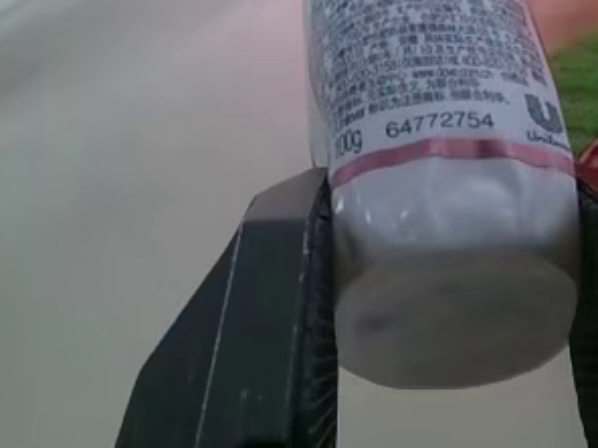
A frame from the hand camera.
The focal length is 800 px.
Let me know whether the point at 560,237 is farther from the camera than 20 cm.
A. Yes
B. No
B. No
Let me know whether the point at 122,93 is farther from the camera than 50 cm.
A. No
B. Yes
A. No
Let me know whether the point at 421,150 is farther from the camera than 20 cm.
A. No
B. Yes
A. No
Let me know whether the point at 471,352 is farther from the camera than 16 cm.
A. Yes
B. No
B. No
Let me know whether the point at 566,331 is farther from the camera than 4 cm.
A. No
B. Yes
B. Yes
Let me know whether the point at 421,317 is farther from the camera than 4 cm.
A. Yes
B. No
A. Yes
